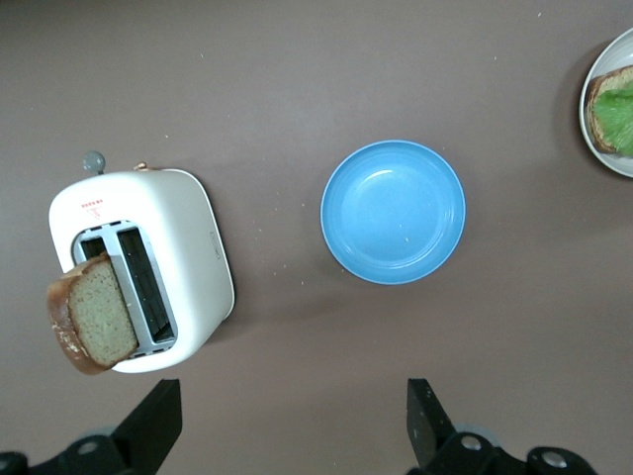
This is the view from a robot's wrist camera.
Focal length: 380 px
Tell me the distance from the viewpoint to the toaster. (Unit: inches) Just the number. 15.6
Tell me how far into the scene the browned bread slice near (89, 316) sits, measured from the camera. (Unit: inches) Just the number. 14.3
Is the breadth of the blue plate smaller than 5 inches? nope
